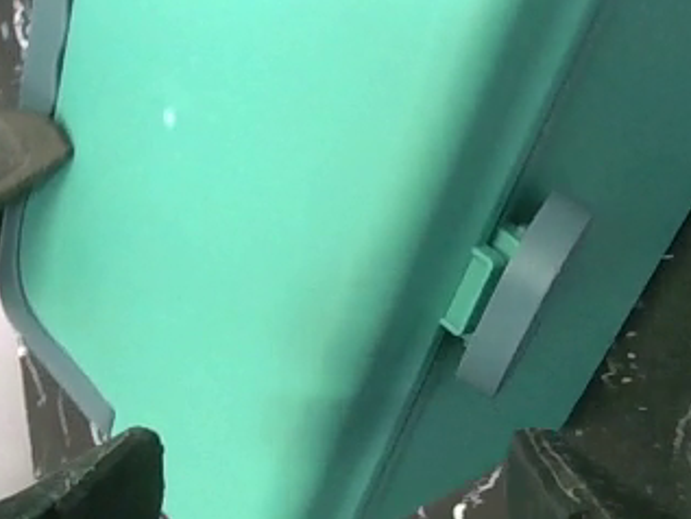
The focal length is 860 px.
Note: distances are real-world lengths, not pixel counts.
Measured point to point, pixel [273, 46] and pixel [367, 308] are 6 cm apart.
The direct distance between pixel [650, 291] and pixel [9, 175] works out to 20 cm.
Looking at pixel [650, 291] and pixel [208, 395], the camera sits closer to pixel [208, 395].
